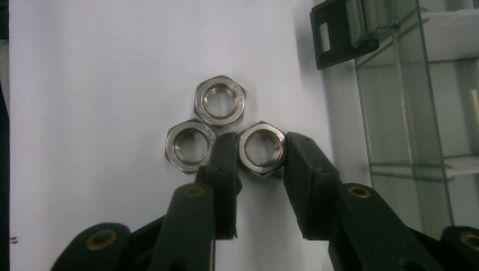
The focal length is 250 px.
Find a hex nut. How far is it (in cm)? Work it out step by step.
Location: (263, 129)
Edges: (262, 121), (262, 175)
Size in the image = 175 − 121 = 54 px
Real size ≈ 1.9 cm
Distance = focal length × real size / size in the image = 250 × 1.9 / 54 = 8.8 cm
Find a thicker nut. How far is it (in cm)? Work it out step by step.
Location: (220, 82)
Edges: (194, 101), (244, 101)
Size in the image = 244 − 194 = 50 px
Real size ≈ 2.0 cm
Distance = focal length × real size / size in the image = 250 × 2.0 / 50 = 10.0 cm
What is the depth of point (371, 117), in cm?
10.4
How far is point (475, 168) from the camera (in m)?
0.099
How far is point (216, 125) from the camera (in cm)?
10.2
